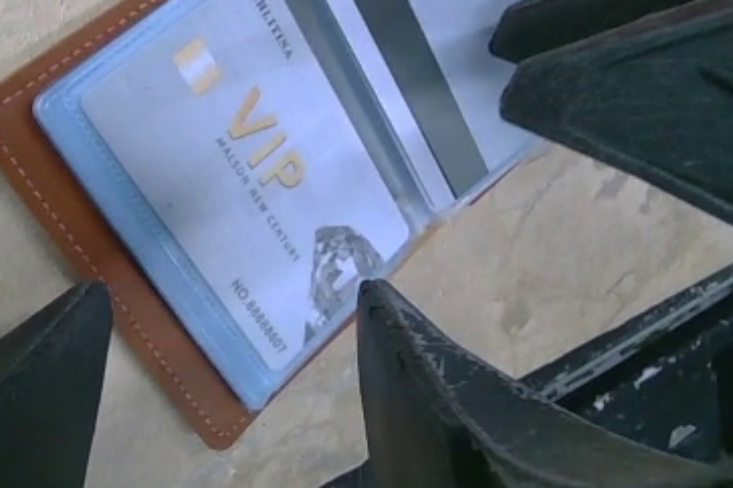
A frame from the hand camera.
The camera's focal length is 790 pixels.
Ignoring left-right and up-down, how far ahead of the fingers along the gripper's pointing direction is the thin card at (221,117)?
~0.05 m.
